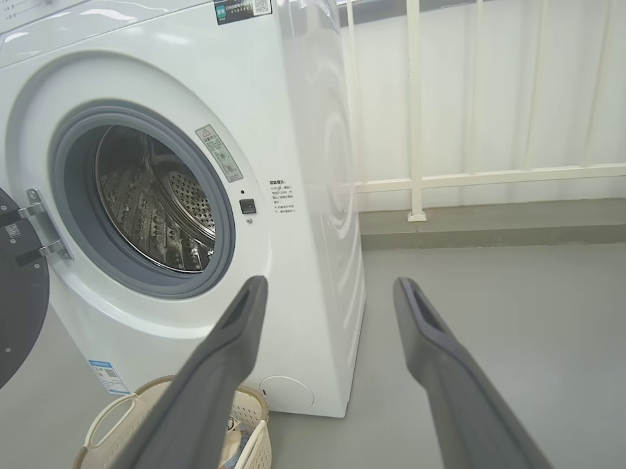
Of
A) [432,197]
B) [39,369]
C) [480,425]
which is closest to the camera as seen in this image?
[480,425]

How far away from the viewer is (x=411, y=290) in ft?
0.327

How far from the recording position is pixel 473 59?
1147 millimetres

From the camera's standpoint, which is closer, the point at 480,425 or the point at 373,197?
the point at 480,425

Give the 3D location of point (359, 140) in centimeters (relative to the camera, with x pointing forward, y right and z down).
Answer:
(134.5, 18.9, -38.4)

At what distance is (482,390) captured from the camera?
0.210ft

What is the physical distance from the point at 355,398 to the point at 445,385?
2.290 feet

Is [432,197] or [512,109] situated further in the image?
[432,197]

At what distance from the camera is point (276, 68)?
1.263 feet

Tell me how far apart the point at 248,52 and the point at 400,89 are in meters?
1.005

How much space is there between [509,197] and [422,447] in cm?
116.5

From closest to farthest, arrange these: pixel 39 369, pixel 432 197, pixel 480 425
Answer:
1. pixel 480 425
2. pixel 39 369
3. pixel 432 197

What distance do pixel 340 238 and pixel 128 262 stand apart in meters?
0.426

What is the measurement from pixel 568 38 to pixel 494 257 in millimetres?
751

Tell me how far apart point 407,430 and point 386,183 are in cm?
97.3

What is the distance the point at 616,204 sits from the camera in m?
1.185

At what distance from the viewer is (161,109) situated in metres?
0.457

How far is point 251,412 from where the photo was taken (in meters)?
0.578

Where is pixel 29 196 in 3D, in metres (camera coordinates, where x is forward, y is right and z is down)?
(0.576, -0.506, -0.068)

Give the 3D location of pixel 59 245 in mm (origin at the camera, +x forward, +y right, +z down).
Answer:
(606, -479, 20)

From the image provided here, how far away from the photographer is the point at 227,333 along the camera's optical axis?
80 millimetres

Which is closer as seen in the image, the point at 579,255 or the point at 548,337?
the point at 548,337

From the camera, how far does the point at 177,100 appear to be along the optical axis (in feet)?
1.459
